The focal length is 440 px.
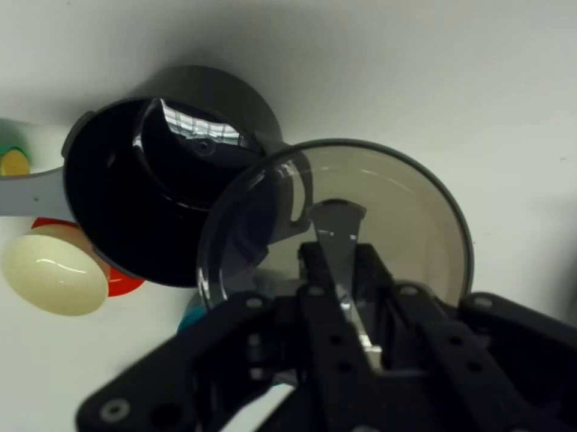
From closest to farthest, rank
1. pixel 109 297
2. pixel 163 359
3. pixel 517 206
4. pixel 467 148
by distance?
pixel 163 359 → pixel 467 148 → pixel 517 206 → pixel 109 297

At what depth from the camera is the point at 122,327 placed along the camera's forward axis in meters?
0.41

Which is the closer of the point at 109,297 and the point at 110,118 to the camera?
the point at 110,118

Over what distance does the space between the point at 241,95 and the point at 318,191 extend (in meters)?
0.09

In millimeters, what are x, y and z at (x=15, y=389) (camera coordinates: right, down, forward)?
(-305, 194, 471)

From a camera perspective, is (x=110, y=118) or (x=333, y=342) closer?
(x=333, y=342)

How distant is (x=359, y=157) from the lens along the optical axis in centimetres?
17.8

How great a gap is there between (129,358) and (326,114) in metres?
0.32

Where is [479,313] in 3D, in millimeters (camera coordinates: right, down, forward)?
(50, 26, 120)

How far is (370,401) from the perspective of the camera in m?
0.08

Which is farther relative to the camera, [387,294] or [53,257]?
[53,257]

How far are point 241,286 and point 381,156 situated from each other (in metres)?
0.08

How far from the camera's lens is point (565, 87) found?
27.8 centimetres

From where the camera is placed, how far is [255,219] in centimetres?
18.2

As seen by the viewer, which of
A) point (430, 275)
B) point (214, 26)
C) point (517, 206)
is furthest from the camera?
point (517, 206)

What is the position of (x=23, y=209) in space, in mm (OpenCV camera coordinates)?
(-151, -4, 240)

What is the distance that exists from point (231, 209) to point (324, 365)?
100 mm

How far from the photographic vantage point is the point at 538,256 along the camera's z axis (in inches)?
13.68

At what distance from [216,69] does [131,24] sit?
2.30 inches

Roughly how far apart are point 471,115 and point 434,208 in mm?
133

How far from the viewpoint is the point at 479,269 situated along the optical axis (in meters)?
0.35

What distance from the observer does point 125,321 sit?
15.85 inches

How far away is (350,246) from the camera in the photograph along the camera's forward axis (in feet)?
0.58
